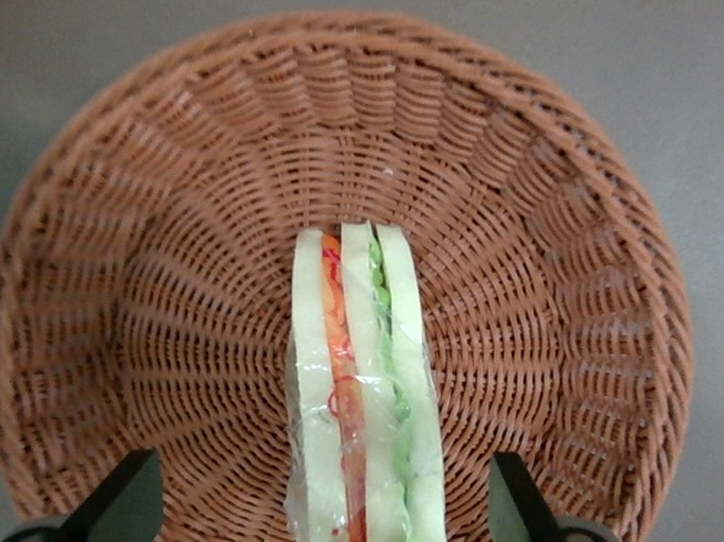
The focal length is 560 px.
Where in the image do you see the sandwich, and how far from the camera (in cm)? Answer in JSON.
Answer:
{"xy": [364, 434], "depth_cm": 18.9}

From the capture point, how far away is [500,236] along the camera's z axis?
25.8 centimetres

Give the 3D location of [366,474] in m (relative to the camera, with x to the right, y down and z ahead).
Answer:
(0.001, 0.067, 0.182)

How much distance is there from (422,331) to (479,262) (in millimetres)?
58

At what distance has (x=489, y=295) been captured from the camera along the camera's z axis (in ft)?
0.845

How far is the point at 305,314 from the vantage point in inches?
8.45

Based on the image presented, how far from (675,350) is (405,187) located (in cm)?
13.1

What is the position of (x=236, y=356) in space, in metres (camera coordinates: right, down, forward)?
(-0.060, 0.041, 0.270)

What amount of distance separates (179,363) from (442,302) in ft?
0.427

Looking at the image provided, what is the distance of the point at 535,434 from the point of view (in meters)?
0.267

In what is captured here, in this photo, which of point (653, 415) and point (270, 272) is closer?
point (653, 415)

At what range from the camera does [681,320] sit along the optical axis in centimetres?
21.5

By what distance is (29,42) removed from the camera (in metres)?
0.275

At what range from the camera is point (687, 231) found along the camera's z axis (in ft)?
0.881

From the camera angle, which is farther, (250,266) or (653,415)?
(250,266)

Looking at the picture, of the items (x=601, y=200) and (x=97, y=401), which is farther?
(x=97, y=401)

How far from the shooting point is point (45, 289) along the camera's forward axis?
0.246 metres

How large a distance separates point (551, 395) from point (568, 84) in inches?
5.82
